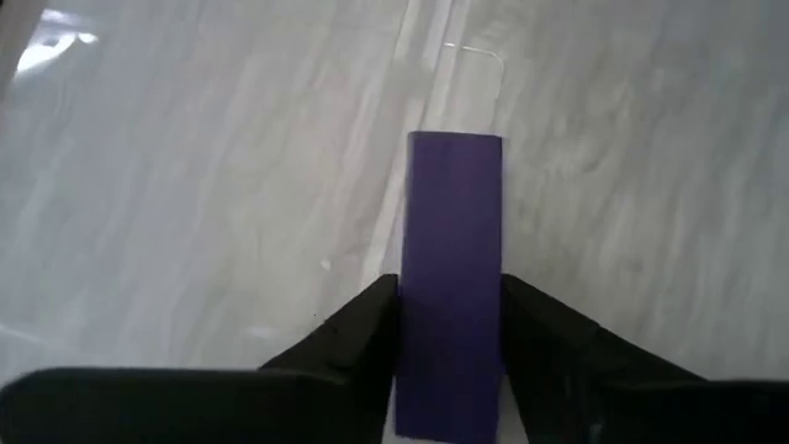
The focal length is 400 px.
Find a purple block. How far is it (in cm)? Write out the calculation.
Pixel: (450, 368)
Edge pixels: (400, 285), (499, 290)
Apparent size = √((499 − 400)² + (290 − 285)²) = 99 px
Actual size ≈ 2.3 cm
Distance from the camera = focal length × actual size / apparent size = 400 × 2.3 / 99 = 9.3 cm
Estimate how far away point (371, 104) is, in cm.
12.4
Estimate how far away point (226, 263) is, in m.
0.120
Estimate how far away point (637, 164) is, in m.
0.113
